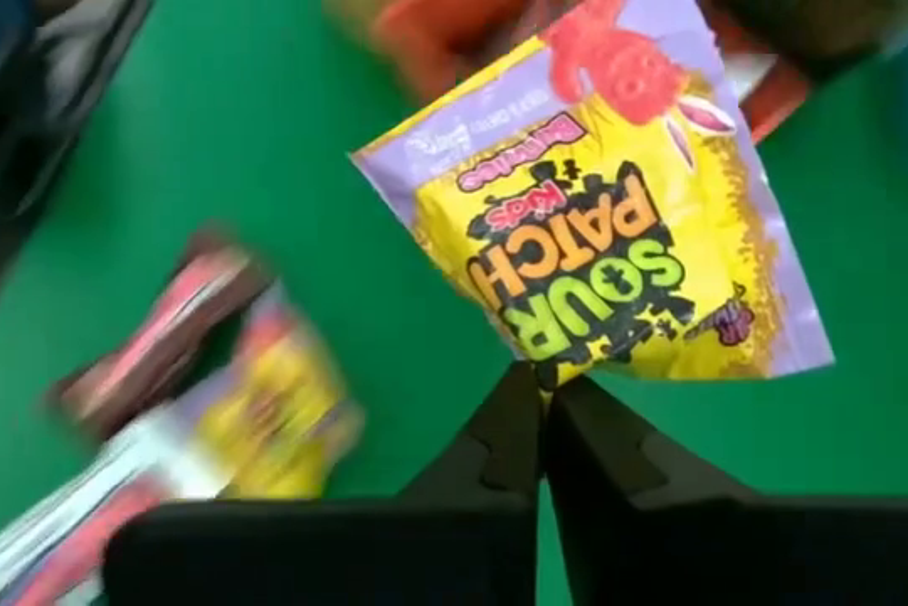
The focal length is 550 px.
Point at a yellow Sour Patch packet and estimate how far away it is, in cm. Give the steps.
Position in the image: (570, 182)
Opposite edges: (514, 51), (641, 373)
Apparent size = sqrt((641 - 514)**2 + (373 - 51)**2) = 346 px
Physical size ~ 5.8 cm
Distance from the camera = focal length * physical size / apparent size = 550 * 5.8 / 346 = 9.2 cm
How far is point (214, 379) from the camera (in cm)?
22.1
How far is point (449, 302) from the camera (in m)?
0.25
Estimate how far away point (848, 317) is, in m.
0.26
